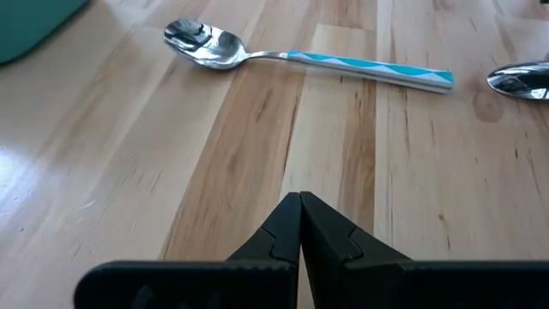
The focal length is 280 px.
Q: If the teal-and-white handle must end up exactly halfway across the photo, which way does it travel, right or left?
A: left
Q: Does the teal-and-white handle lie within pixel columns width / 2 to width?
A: yes
